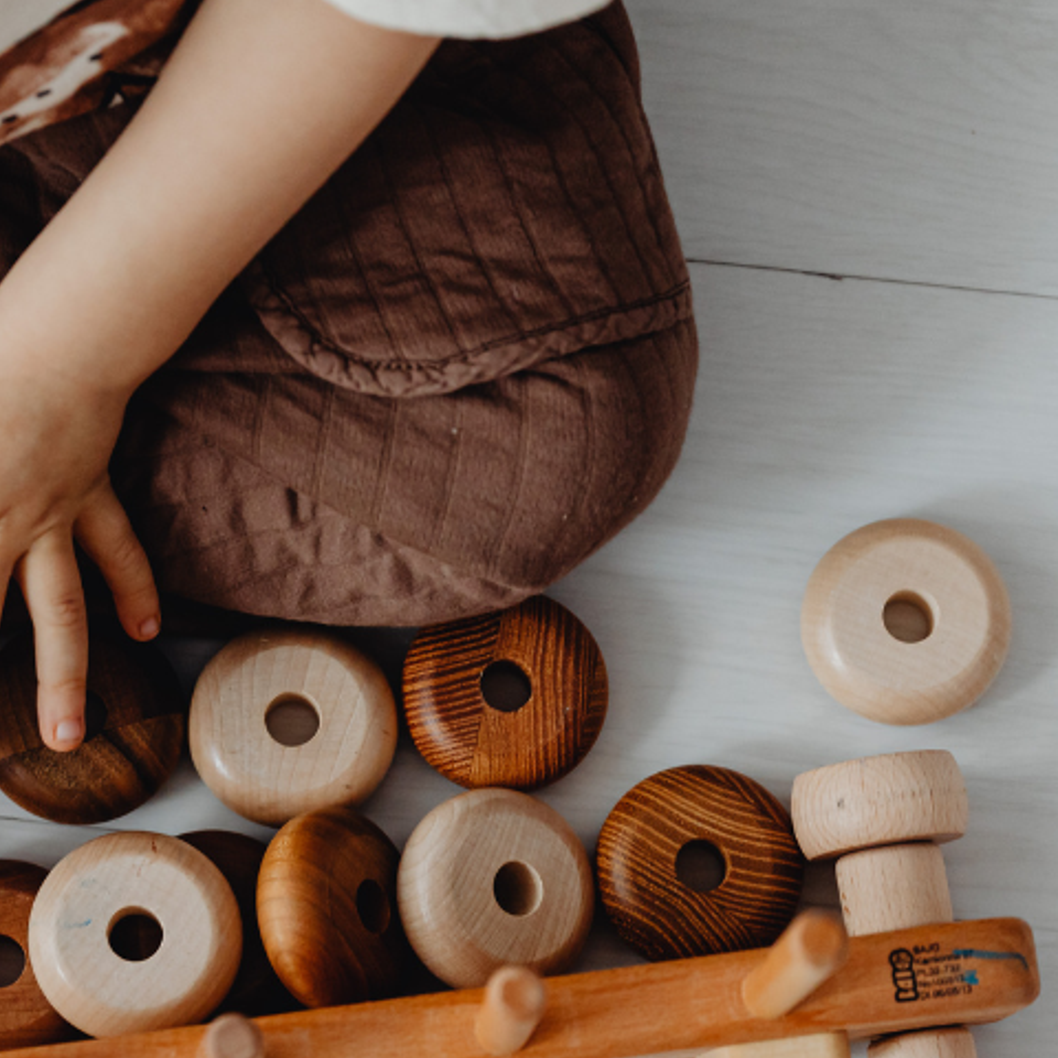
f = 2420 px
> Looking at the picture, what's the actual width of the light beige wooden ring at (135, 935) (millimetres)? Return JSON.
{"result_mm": 51}
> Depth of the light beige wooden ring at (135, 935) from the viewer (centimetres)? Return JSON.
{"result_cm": 59.8}
